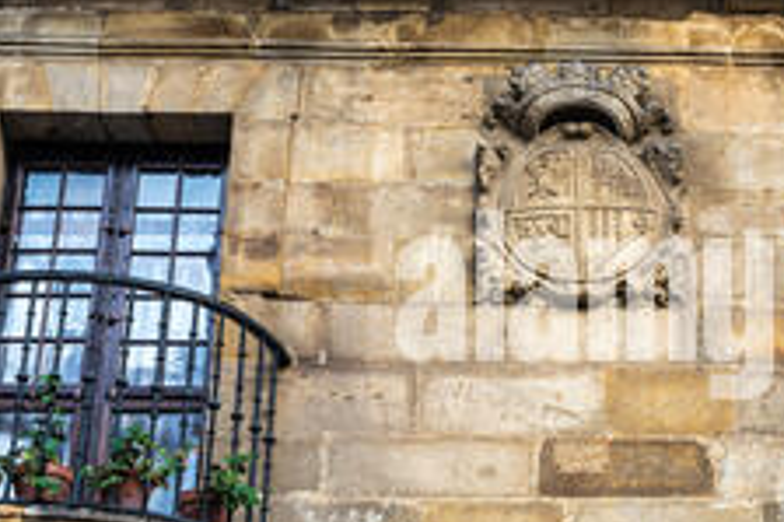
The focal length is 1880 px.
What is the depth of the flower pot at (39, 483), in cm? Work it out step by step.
Edge pixels: (13, 483), (72, 483)
Actual size ≈ 20.1 cm
Size in the image = 72 - 13 = 59 px
Depth = focal length * actual size / size in the image = 1880 * 20.1 / 59 = 640.5 cm
